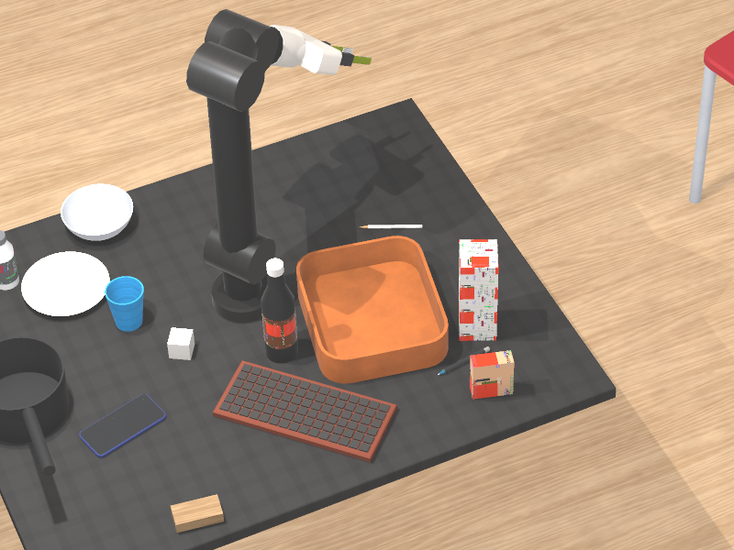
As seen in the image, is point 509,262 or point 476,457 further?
point 476,457

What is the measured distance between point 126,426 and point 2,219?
59.06 inches

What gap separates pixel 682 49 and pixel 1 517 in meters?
2.151

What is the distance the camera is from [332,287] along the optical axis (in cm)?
409.7

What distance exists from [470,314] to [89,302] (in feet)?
2.343

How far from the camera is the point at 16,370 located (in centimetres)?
396.5

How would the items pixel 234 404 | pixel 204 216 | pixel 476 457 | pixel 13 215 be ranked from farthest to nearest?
pixel 13 215 → pixel 476 457 → pixel 204 216 → pixel 234 404

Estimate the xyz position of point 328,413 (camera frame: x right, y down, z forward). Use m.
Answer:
(-0.067, 0.246, 3.873)

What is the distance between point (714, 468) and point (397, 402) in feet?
3.458

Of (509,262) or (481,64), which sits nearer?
(509,262)

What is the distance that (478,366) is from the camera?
3.844 metres

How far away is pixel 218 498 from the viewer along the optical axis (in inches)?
148.42

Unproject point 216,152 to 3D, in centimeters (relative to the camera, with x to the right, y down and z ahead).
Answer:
(-26.1, -21.2, 378.0)

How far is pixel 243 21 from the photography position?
385.2 cm

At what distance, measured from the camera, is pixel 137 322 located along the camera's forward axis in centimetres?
402.6

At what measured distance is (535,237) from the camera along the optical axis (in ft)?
16.938

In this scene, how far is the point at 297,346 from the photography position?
13.066ft

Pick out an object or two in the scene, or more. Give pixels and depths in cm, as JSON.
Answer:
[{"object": "box", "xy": [491, 374], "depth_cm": 386.4}, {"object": "block", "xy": [196, 513], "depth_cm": 372.1}]
